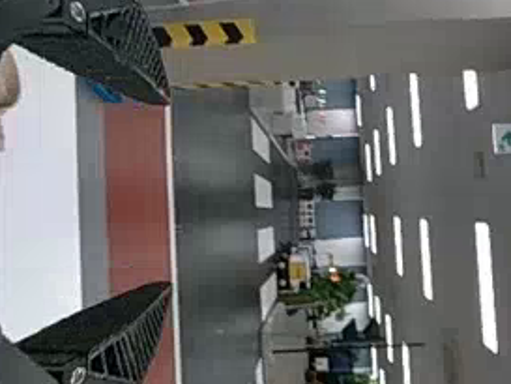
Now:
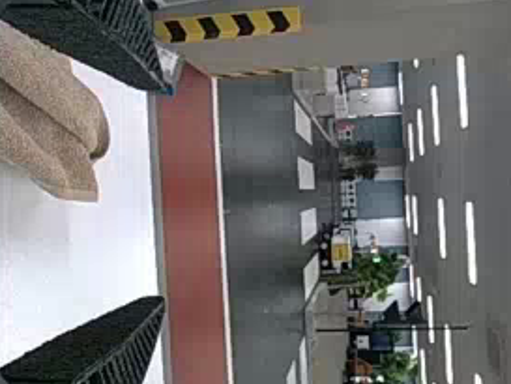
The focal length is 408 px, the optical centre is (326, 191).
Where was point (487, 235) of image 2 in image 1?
[441, 250]
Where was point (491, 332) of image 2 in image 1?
[446, 347]
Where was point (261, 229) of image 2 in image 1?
[215, 246]
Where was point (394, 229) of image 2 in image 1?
[352, 249]
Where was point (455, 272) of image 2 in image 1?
[412, 289]
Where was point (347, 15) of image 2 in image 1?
[300, 30]
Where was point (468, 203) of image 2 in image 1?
[423, 220]
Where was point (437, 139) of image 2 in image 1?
[392, 159]
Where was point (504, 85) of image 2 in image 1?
[454, 105]
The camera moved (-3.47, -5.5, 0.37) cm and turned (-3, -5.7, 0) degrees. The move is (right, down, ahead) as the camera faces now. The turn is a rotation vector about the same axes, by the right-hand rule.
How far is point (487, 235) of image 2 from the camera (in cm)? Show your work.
In image 1: (441, 250)
Lens distortion: small
Corrected for the turn = (441, 250) rotated by (3, 5.7, 0) degrees = (485, 230)
Disparity in y = 230 - 235 = -5 px, too small to triangulate
Depth ≈ 550.0 cm
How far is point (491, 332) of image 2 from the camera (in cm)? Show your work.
In image 1: (446, 347)
Lens distortion: small
Corrected for the turn = (446, 347) rotated by (3, 5.7, 0) degrees = (489, 328)
Disparity in y = 328 - 332 = -4 px, too small to triangulate
Depth ≈ 547.7 cm
